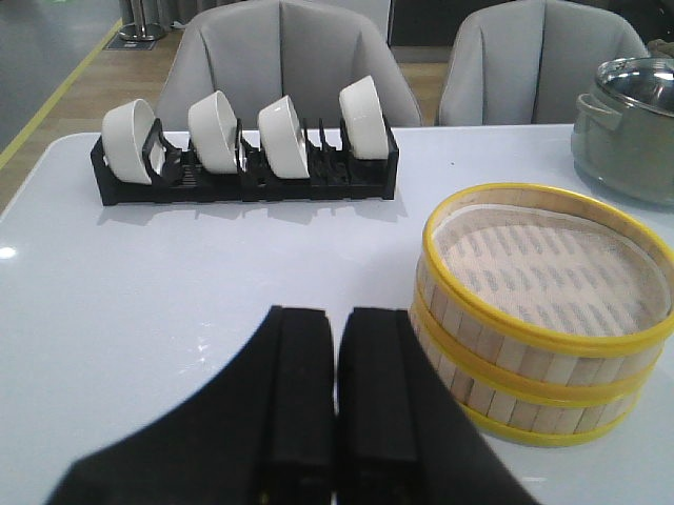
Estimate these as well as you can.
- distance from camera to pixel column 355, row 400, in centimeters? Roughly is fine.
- 8 centimeters.
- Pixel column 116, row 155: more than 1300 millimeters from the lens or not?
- No.
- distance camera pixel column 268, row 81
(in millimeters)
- 1004 millimeters.
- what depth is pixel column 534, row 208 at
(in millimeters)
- 549 millimeters.
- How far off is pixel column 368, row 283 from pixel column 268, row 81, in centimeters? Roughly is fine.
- 56 centimeters.
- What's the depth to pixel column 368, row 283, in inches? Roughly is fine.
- 24 inches.
